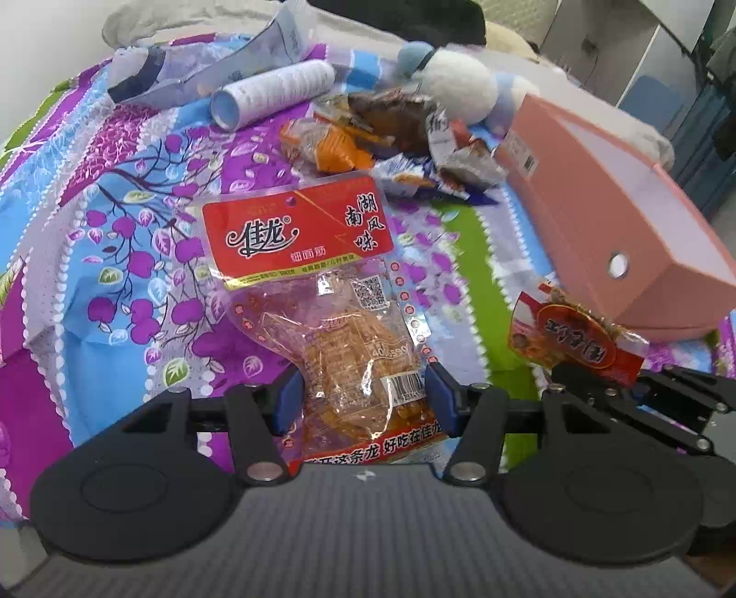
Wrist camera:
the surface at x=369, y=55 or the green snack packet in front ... no green snack packet visible
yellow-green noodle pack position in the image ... not in view
white printed tube (x, y) ... x=272, y=92
smaller red-and-gold snack pack position in the image ... x=575, y=341
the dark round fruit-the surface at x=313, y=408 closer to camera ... no dark round fruit in view
